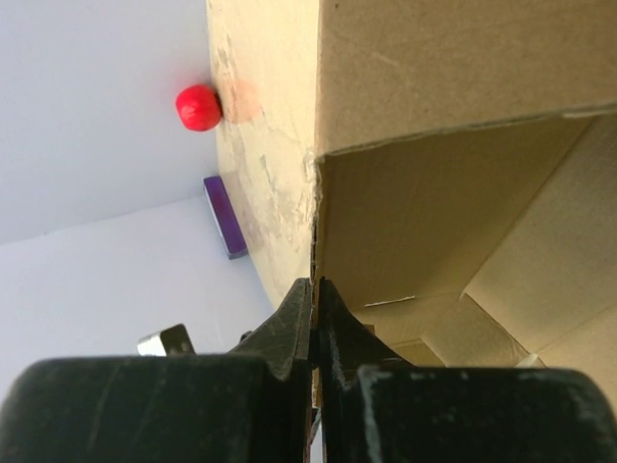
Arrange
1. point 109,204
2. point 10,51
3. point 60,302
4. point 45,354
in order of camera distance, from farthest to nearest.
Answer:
point 109,204 > point 60,302 > point 45,354 > point 10,51

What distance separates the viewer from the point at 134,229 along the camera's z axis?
0.911 meters

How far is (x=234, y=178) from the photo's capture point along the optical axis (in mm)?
796

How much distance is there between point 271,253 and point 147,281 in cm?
33.8

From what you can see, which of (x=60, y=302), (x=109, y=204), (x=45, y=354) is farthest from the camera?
(x=109, y=204)

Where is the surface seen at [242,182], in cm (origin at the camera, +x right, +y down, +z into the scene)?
(-11.9, -8.9, 73.1)

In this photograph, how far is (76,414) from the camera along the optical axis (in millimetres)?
31

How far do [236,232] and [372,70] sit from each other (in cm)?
81.7

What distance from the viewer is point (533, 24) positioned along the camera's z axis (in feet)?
0.304

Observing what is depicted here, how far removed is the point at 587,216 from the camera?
15.6 centimetres

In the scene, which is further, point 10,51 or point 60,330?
point 60,330

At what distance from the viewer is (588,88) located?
0.279 ft

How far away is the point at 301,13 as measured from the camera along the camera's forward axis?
0.333 metres

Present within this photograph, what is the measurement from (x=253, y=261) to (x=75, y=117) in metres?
0.418

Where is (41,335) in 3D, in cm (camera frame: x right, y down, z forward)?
(-51.5, 20.0, 77.5)

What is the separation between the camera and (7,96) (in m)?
0.597

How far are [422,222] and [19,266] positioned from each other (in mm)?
935

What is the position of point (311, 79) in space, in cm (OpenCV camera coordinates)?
(0.3, -13.3, 35.2)

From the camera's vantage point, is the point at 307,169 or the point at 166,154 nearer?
the point at 307,169

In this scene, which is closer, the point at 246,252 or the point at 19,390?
the point at 19,390

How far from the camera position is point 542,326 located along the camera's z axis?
19.4 centimetres

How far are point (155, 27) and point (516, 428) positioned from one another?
69.8cm

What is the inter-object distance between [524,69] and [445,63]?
0.018 meters
